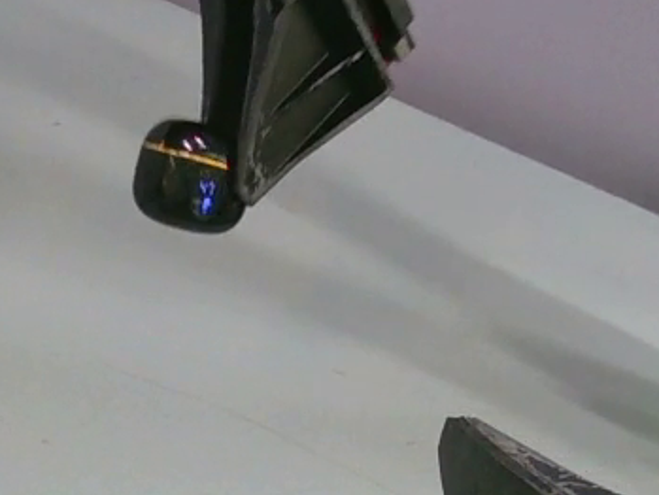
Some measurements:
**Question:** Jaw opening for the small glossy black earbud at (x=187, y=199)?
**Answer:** 4.0 centimeters

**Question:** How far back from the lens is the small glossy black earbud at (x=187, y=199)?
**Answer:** 33.5 centimeters

